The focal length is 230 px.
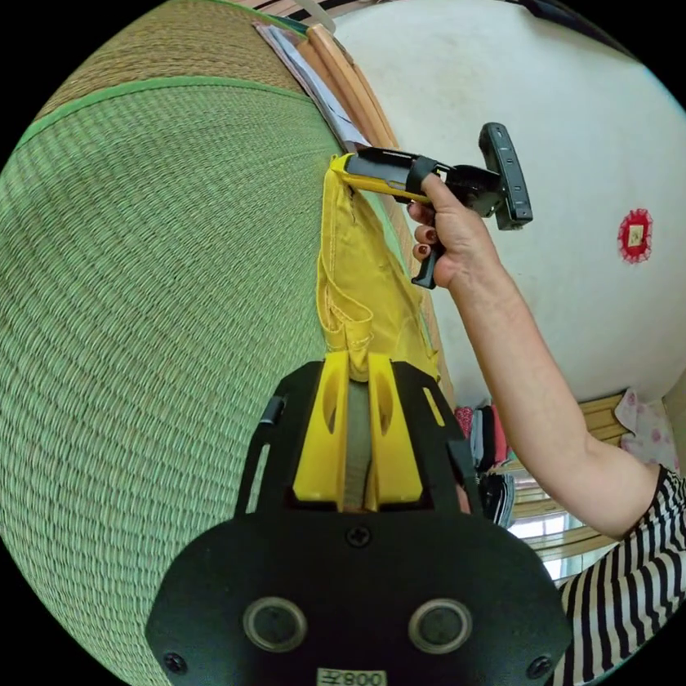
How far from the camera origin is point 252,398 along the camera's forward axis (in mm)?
121

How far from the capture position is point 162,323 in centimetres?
8.4

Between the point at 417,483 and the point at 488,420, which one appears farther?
the point at 488,420

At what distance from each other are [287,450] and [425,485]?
46 millimetres

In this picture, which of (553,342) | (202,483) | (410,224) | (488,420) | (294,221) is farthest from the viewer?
(488,420)

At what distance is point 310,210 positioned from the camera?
21.1 cm

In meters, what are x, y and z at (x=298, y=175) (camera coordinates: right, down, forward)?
(-0.048, -0.173, 0.201)

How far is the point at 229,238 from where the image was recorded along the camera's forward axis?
4.89 inches

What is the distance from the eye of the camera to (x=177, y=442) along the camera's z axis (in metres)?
0.079

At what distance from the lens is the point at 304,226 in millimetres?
197

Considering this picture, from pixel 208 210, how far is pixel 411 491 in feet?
0.548

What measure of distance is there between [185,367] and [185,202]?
0.090 m

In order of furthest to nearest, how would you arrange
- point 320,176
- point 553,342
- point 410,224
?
1. point 553,342
2. point 410,224
3. point 320,176

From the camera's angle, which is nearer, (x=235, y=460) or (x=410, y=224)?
(x=235, y=460)

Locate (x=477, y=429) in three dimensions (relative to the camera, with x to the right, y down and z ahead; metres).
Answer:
(0.798, 0.505, 1.155)

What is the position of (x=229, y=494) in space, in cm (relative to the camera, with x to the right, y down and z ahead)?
(-5.8, 7.3, 9.1)

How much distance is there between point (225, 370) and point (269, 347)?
0.036m

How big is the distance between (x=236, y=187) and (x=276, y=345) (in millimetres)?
115

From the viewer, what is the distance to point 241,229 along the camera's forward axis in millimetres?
132

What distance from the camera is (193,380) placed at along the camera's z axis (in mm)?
93

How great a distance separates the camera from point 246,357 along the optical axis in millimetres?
123

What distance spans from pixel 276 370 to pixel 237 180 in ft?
0.449

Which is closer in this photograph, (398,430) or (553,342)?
(398,430)
